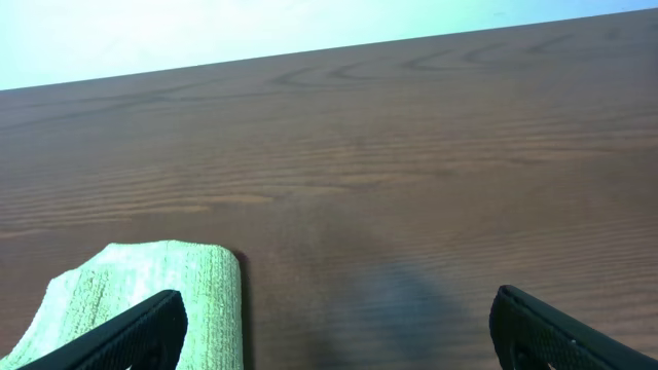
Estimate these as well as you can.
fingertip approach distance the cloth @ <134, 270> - 4.4 in
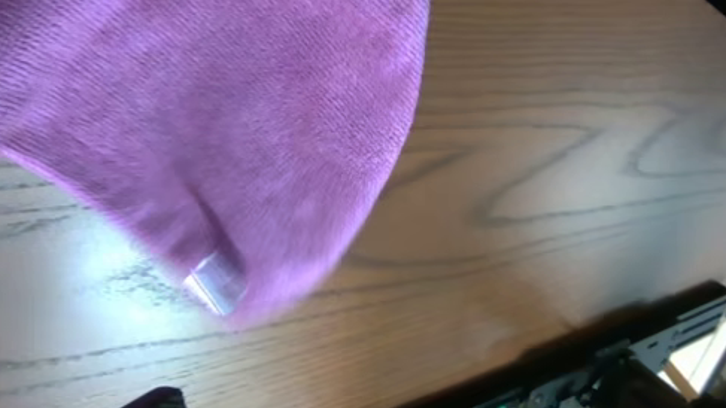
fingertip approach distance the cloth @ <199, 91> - 5.1 in
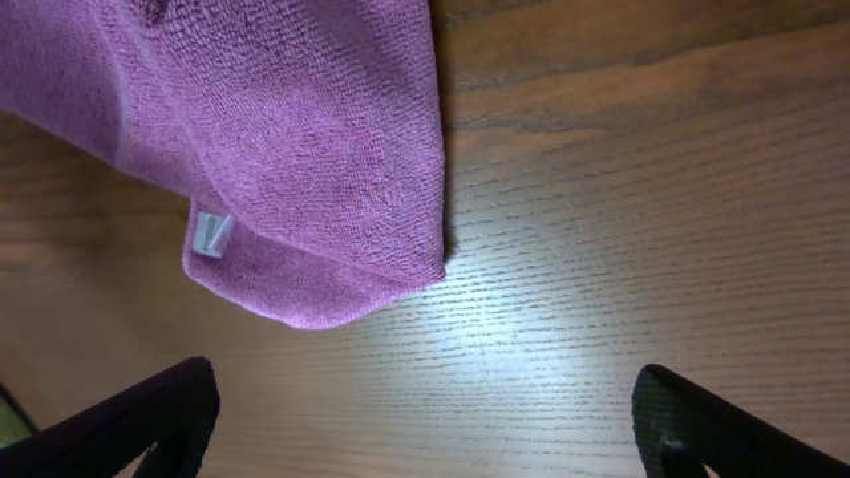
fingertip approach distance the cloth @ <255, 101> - 3.4 in
